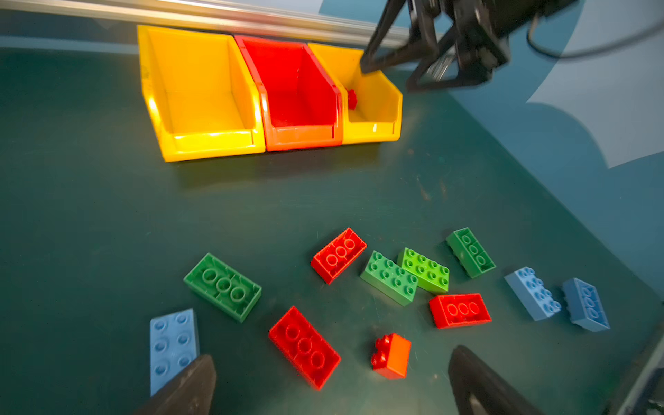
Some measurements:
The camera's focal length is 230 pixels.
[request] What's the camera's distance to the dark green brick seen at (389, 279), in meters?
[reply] The camera is 0.273 meters from the dark green brick seen at (389, 279).
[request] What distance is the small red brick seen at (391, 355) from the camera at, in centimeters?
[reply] It's 21.9 centimeters away.
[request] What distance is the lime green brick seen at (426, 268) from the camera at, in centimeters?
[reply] Approximately 29.5 centimeters.
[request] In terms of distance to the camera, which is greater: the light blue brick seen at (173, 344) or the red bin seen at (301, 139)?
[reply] The red bin is more distant.
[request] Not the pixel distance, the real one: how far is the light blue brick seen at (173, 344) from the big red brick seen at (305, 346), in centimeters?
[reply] I'd say 10.9 centimeters.
